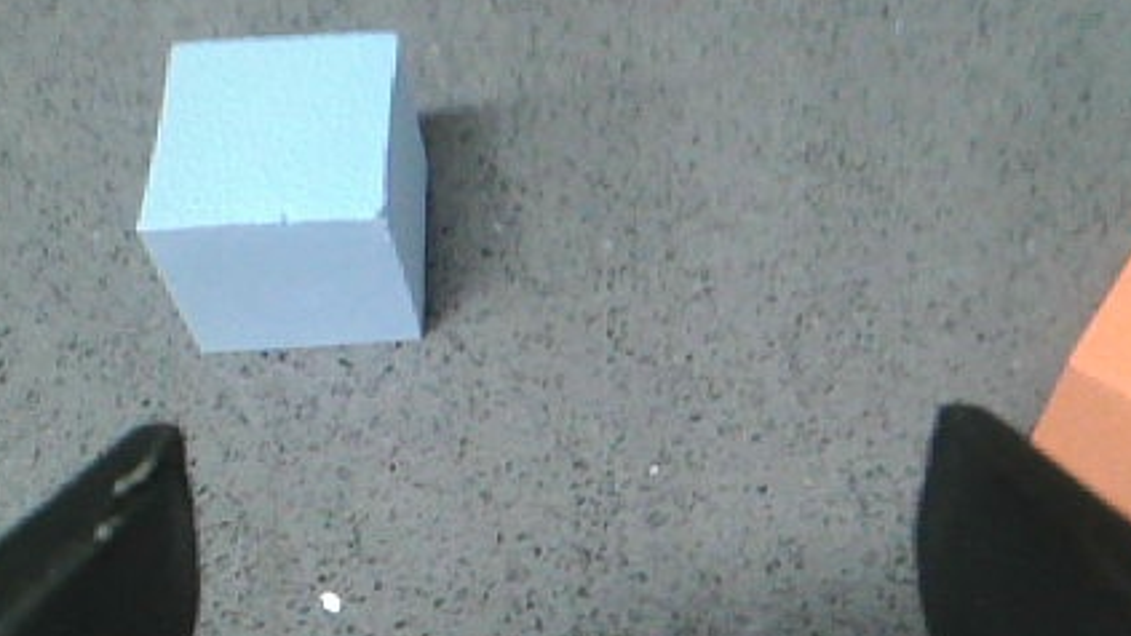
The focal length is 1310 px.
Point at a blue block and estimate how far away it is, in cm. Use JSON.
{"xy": [282, 225], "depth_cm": 30.8}
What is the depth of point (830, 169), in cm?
37.8
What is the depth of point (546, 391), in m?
0.342
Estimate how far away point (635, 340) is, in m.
0.349
